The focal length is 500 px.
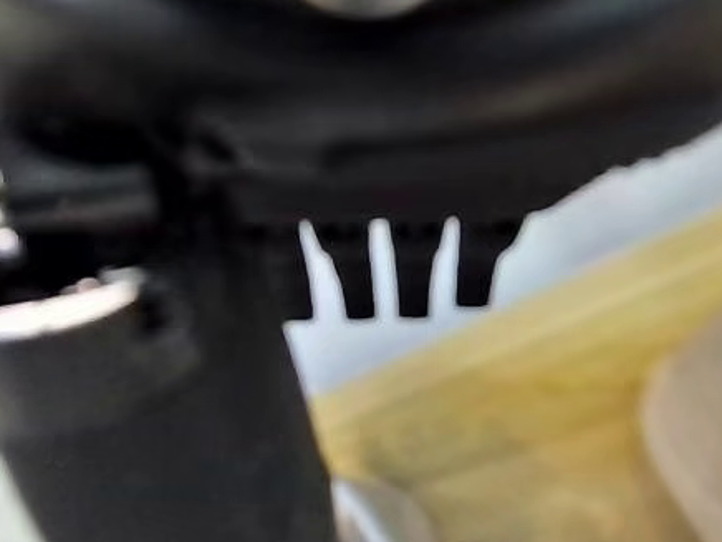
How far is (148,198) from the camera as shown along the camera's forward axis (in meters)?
0.054

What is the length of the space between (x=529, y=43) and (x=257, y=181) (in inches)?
1.26

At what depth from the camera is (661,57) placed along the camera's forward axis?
0.045 metres

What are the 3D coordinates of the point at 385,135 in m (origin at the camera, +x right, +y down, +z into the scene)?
(0.003, -0.014, 0.055)

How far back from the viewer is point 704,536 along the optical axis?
131mm

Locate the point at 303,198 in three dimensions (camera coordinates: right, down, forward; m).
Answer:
(-0.007, -0.009, 0.063)

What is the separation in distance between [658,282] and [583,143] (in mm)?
181

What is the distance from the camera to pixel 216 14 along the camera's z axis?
0.156 feet

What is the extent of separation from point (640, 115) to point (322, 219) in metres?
0.039

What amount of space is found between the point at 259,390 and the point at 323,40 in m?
0.040

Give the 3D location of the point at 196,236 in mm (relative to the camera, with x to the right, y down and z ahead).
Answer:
(-18, -4, 58)

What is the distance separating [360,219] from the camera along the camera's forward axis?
0.067 m

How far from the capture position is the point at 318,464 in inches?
3.05

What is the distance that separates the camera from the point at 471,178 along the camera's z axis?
2.38 inches

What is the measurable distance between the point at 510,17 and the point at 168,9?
30 mm

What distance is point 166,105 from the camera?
0.172 feet

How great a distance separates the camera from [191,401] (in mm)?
55
